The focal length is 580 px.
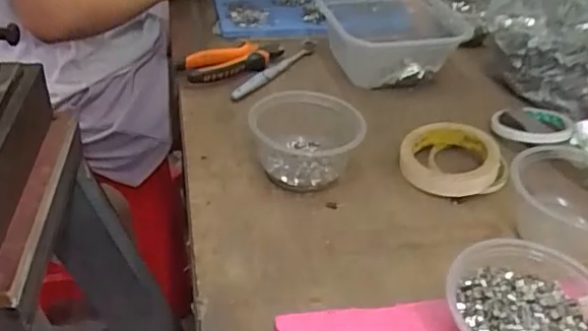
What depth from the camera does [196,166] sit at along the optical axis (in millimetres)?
611

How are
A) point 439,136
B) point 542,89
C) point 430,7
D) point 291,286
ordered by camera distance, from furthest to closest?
1. point 430,7
2. point 542,89
3. point 439,136
4. point 291,286

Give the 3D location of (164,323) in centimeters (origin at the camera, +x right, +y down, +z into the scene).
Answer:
(-22.3, 27.1, 100.1)

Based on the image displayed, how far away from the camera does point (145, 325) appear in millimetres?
974

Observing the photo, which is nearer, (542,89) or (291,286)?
(291,286)

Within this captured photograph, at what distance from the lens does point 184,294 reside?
1.330m

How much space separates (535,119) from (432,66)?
0.451 ft

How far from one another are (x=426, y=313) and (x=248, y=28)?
504 millimetres

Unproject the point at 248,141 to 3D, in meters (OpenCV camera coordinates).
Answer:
(-0.051, -0.027, 0.650)

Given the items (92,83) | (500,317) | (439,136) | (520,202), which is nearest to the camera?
(500,317)

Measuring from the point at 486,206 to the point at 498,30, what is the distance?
0.865ft

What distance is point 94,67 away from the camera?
913 mm

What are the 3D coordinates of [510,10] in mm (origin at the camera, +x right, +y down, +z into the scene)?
(275, -197, 754)

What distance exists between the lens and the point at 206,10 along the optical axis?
2.987ft

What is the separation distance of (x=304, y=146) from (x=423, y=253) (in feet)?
0.557

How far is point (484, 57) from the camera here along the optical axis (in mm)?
837

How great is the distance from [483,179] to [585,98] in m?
0.229

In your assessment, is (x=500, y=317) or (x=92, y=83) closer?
(x=500, y=317)

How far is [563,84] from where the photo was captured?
2.338ft

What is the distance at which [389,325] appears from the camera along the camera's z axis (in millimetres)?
457

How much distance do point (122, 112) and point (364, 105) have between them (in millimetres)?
435

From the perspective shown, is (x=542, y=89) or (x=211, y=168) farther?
(x=542, y=89)

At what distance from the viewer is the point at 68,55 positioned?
35.83 inches
